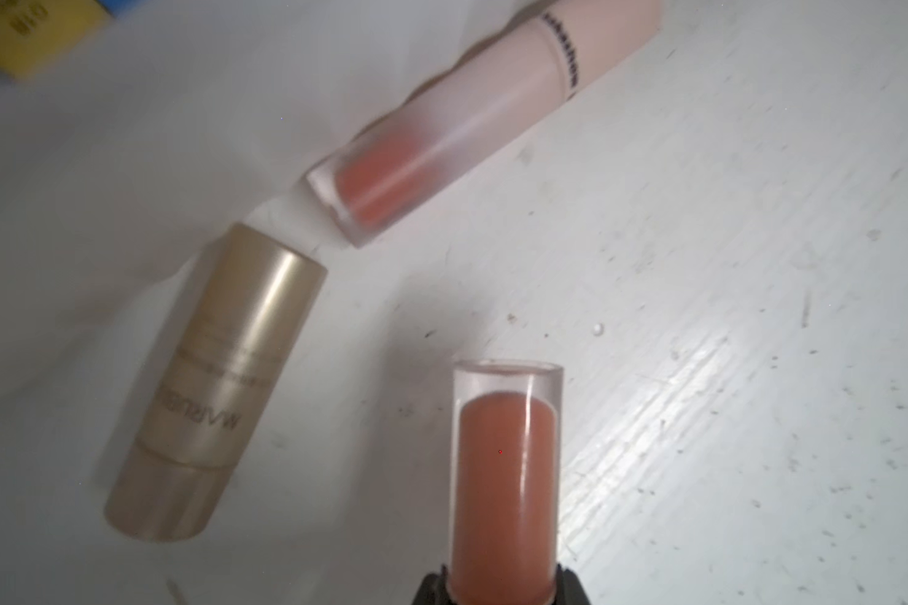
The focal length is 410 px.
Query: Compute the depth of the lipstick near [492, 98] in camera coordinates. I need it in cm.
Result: 9.6 centimetres
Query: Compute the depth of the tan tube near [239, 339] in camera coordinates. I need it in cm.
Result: 8.8 centimetres
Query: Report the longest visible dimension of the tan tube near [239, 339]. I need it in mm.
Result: 64 millimetres
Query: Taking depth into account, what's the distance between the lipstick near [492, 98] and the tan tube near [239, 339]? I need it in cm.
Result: 7.5 centimetres
